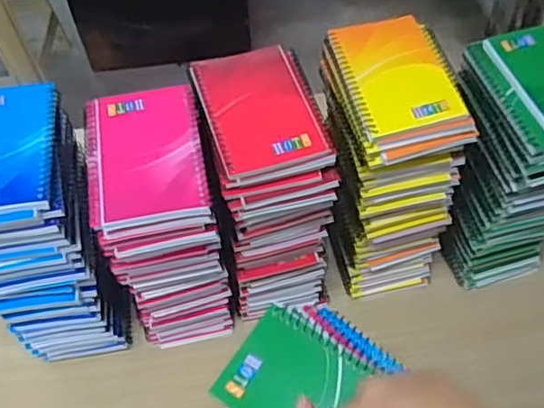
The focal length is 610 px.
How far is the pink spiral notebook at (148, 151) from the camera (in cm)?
48.1
